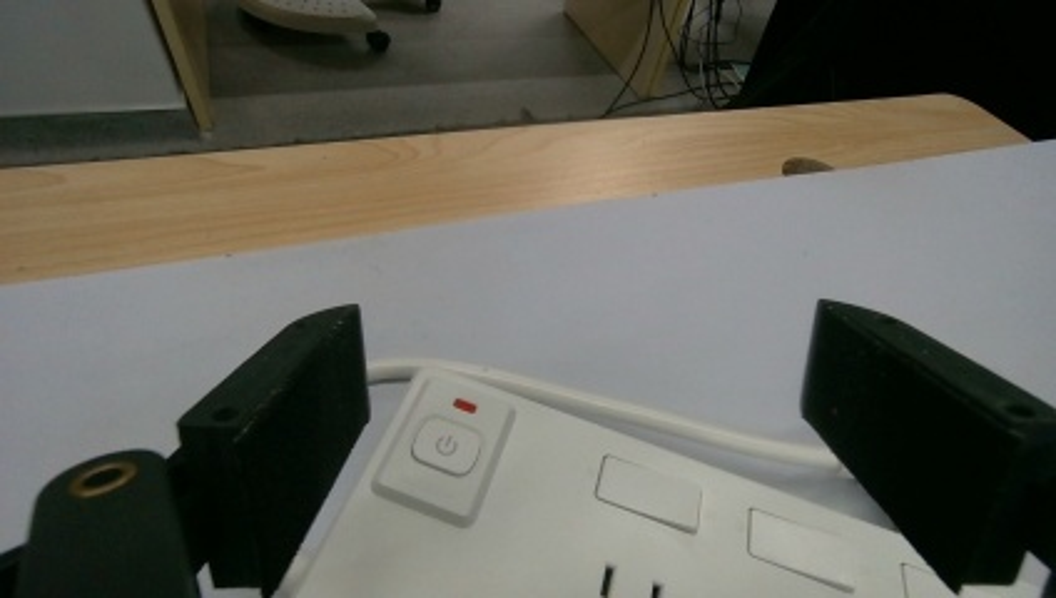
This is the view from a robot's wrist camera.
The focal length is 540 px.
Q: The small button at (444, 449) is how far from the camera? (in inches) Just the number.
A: 5.9
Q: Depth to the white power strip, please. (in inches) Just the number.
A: 5.8
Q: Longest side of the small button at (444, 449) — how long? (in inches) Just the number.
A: 0.7
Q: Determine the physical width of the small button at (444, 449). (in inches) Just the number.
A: 0.5
